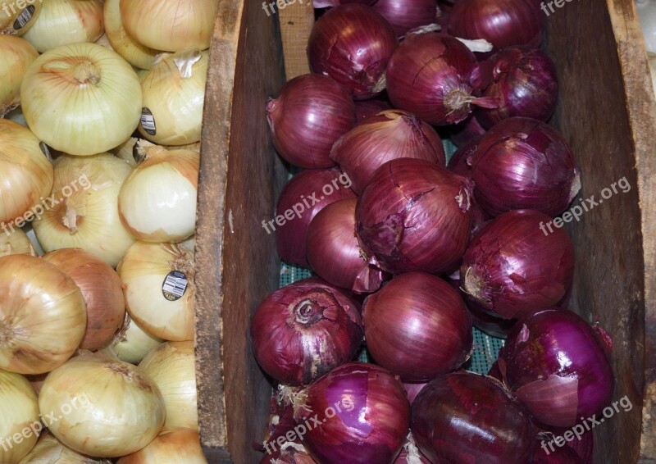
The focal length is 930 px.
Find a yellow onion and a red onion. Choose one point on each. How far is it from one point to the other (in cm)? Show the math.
Yellow onion: pixel (102, 406), depth ≈ 67.2 cm
Red onion: pixel (414, 216), depth ≈ 66.9 cm
Offset in the image plane ≈ 26.3 cm
Depth offset = 67.2 - 66.9 = 0.3 cm
Straight-line distance = √(offset in the image plane² + depth offset²) = √(26.3² + 0.3²) = 26.3 cm
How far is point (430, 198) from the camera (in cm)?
67.1
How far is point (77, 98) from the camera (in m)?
0.743
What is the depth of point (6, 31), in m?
0.809
